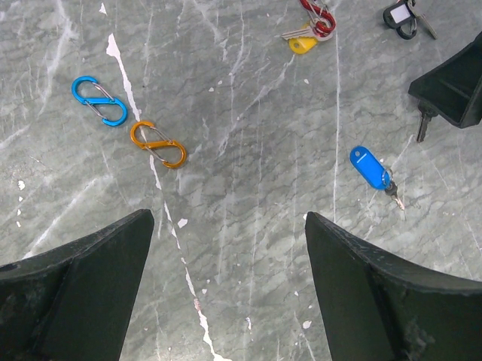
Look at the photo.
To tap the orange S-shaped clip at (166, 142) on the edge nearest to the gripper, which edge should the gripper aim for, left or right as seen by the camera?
Right.
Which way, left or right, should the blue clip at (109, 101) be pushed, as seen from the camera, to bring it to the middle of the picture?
Right.
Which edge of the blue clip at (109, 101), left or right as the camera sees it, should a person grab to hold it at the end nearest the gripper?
Right.
